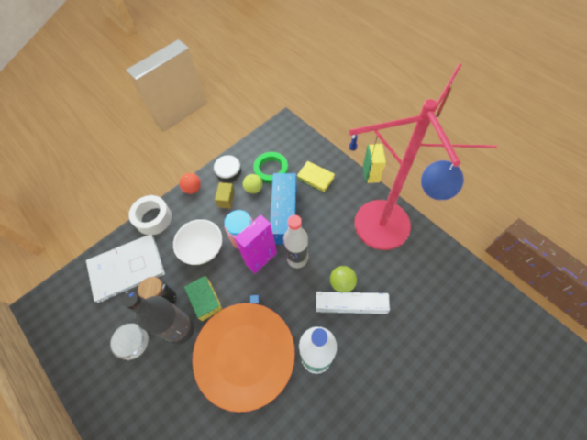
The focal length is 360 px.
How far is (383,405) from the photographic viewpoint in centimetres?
84.9

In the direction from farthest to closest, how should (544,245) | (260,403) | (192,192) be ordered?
(544,245)
(192,192)
(260,403)

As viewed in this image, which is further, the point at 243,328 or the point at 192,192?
the point at 192,192

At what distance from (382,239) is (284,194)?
30.6 cm

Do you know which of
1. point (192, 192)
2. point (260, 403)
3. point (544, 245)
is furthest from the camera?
point (544, 245)

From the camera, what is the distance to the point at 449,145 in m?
0.568

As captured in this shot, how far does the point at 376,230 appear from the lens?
104.1 cm

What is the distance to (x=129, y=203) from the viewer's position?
2.242 metres

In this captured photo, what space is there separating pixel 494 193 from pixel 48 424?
2.309 metres

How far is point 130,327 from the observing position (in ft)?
3.020

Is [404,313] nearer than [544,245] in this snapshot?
Yes

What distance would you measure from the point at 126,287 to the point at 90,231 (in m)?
1.400

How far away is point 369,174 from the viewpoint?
952mm

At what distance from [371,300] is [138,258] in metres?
0.656

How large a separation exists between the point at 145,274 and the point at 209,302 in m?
0.214

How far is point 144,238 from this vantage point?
3.464 ft

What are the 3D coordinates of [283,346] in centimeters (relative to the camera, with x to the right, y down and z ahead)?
(-2.4, 31.7, 90.6)

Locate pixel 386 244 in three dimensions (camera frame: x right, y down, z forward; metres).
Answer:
(0.263, 0.069, 1.021)

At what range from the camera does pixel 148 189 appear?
2.284 m

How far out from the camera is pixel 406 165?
779 mm

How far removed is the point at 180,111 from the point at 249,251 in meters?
1.906

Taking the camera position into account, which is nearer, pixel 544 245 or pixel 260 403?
pixel 260 403

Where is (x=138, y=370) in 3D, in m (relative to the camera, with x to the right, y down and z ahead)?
(-0.390, 0.379, 0.906)
